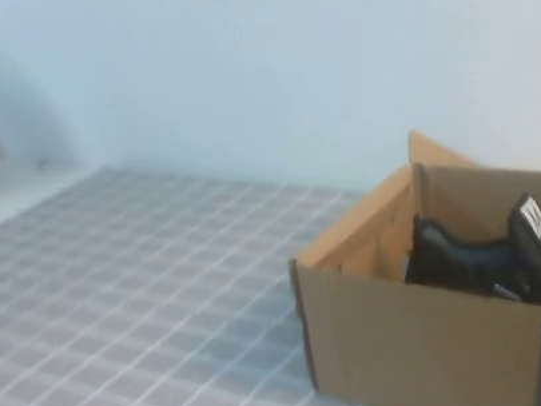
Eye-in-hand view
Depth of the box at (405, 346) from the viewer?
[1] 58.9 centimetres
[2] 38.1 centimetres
1
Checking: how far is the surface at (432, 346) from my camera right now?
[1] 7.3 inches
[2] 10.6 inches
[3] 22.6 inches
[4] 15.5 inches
3
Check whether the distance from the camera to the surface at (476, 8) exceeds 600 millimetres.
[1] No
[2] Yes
2
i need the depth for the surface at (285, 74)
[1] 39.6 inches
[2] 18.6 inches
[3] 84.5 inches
1
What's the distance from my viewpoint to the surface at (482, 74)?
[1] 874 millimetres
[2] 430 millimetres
1
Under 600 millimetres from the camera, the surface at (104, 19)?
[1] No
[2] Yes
1
